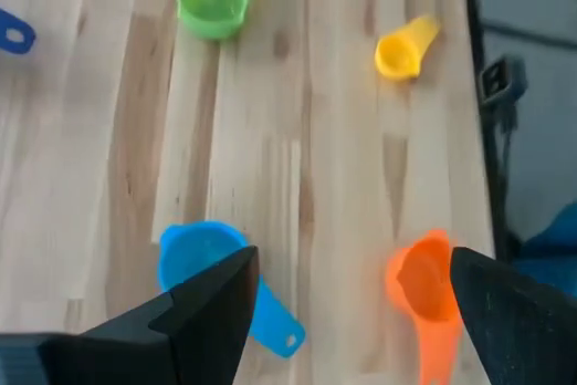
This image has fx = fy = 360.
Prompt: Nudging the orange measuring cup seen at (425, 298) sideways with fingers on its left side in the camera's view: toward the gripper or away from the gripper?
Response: away from the gripper

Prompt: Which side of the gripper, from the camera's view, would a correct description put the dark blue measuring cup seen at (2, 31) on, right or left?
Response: left

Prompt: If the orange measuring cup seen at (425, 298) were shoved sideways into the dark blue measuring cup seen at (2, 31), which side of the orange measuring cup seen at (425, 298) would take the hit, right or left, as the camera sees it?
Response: left

